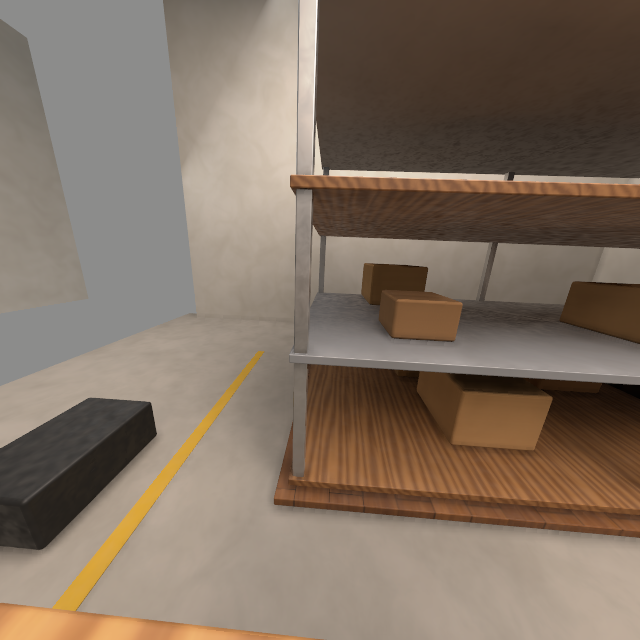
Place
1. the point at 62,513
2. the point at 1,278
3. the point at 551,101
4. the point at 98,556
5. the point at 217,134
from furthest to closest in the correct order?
the point at 1,278
the point at 217,134
the point at 551,101
the point at 62,513
the point at 98,556

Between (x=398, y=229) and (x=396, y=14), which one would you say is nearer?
(x=396, y=14)

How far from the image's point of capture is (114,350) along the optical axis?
2.264m

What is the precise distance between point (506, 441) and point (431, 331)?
0.739 meters

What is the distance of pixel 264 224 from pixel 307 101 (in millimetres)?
2731

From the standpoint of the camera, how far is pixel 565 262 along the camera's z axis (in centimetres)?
305.2

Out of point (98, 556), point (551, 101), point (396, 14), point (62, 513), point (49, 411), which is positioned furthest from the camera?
point (49, 411)

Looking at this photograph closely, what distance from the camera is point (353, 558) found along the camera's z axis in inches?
30.39

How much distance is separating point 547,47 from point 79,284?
6446 millimetres

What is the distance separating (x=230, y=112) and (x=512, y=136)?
10.122 ft

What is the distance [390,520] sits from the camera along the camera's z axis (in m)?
0.890

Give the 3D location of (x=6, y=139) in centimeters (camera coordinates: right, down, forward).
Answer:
(-453.7, -261.2, 325.9)

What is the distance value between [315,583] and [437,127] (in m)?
2.104

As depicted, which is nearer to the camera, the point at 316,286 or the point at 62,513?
the point at 62,513

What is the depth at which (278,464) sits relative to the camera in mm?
1107

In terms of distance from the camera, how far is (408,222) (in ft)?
3.792

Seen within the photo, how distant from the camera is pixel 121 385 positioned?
5.545 ft

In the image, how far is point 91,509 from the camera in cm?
88.2

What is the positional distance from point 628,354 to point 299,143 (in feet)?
4.963

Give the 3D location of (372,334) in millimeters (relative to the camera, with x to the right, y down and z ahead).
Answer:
(243, 67, 1043)

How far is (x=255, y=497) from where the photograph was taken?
3.123 feet

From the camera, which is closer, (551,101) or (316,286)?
(551,101)

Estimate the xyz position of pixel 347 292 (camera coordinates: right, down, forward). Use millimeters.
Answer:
(406, -406, 3321)
